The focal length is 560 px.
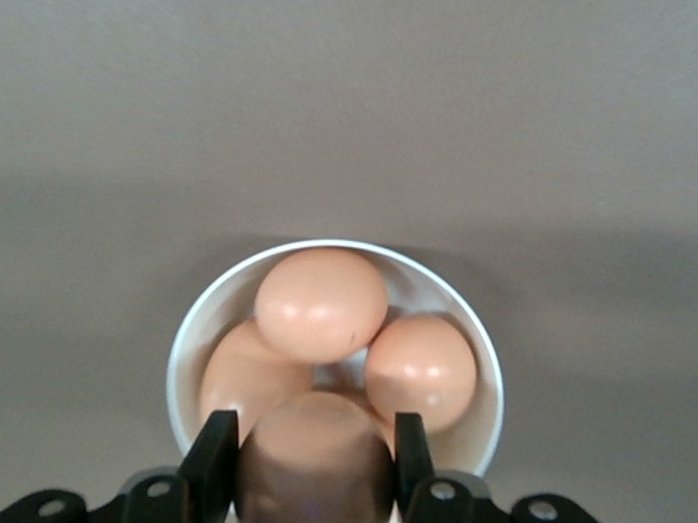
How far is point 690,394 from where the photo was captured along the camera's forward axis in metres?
0.24

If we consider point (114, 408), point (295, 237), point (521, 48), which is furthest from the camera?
point (114, 408)

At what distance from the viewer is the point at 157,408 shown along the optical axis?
0.26 m

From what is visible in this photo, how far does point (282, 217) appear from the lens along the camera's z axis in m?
0.23

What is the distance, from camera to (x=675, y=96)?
20.8 centimetres

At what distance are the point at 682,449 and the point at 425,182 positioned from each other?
162mm

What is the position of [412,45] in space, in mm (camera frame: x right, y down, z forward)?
(24, -82, 210)

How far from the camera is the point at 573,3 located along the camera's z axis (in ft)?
0.66

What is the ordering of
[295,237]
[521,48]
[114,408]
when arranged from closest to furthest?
[521,48]
[295,237]
[114,408]

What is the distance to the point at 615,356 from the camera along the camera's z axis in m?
0.23

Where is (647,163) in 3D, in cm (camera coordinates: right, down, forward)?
(11.6, -3.8, 21.4)

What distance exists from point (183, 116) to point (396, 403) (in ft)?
0.45

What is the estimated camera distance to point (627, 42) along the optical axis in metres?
0.20

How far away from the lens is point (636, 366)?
0.23 meters

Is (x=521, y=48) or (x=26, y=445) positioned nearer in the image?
(x=521, y=48)

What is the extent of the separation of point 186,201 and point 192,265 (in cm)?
2.7

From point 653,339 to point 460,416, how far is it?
0.09 metres

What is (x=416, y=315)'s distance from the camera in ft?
0.68

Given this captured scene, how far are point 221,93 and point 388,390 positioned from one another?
0.13m

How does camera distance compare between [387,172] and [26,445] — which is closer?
[387,172]

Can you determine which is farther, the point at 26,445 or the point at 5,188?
the point at 26,445

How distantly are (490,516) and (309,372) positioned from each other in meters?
0.10

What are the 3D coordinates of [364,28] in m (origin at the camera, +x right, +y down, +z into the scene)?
(0.006, -0.089, 0.210)
